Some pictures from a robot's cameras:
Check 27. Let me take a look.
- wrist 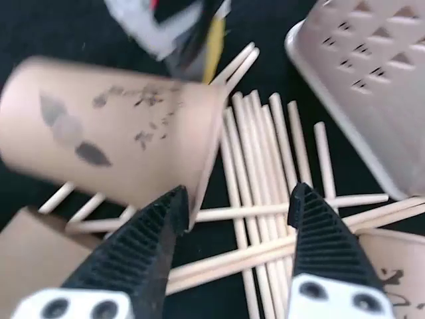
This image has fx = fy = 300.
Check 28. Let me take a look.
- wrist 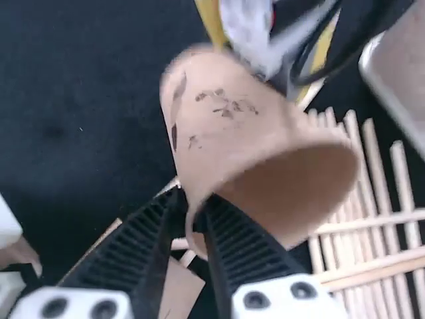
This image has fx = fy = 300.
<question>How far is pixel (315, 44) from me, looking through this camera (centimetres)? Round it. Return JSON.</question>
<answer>{"result_cm": 12}</answer>
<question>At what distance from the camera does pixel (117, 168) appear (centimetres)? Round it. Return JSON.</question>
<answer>{"result_cm": 19}</answer>
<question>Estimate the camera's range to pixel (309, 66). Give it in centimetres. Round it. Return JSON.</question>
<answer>{"result_cm": 12}</answer>
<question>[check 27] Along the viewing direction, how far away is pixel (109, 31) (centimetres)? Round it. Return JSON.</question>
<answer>{"result_cm": 20}</answer>
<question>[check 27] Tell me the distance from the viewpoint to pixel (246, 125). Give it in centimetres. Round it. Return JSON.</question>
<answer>{"result_cm": 19}</answer>
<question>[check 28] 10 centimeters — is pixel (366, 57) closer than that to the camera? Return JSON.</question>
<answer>{"result": false}</answer>
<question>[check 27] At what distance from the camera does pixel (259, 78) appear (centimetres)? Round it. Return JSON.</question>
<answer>{"result_cm": 20}</answer>
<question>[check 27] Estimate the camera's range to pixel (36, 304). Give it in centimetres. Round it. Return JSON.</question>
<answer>{"result_cm": 7}</answer>
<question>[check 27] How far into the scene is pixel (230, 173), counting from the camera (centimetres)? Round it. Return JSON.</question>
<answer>{"result_cm": 19}</answer>
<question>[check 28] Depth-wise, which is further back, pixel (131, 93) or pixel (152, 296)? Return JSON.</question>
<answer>{"result": "pixel (131, 93)"}</answer>
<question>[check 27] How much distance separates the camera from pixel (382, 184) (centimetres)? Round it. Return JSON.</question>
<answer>{"result_cm": 20}</answer>
